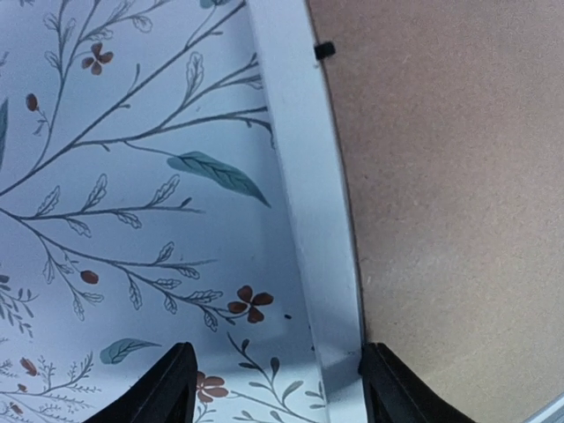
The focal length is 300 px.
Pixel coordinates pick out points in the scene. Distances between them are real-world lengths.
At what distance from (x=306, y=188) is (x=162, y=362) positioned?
6.7cm

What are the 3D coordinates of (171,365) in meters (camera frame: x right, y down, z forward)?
(-0.031, 0.046, 0.076)

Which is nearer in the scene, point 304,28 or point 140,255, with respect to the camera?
point 304,28

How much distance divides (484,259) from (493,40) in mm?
85

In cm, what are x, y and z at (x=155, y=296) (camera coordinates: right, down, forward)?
(-4.4, 3.2, 9.9)

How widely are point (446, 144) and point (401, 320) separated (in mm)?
65

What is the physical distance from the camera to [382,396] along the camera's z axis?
7.4 centimetres

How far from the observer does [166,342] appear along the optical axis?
0.102 meters

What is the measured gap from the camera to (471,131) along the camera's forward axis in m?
0.088

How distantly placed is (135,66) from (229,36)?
0.108ft

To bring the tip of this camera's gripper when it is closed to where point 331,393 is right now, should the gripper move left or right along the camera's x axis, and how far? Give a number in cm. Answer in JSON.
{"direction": "right", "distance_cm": 2.0}

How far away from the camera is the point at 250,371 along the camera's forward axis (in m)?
0.107

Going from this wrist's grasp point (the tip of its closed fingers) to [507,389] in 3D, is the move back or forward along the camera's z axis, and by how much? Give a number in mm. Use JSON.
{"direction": "forward", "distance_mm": 19}

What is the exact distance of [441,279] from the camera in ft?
0.320

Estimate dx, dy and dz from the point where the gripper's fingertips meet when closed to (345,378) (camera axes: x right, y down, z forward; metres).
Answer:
(0.024, 0.011, 0.003)

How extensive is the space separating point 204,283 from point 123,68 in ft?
0.258

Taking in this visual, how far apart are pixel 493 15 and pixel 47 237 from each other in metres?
0.194

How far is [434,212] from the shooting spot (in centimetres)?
9.3

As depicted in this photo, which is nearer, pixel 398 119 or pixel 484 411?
pixel 398 119

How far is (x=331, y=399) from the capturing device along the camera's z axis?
0.099m

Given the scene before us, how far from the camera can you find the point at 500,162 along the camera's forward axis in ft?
0.296

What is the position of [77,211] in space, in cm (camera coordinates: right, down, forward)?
(-7.2, 0.1, 9.2)

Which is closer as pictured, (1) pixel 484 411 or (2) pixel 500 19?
(2) pixel 500 19

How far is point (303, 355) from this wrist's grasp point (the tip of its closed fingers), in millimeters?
17

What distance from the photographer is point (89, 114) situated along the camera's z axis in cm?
8.6
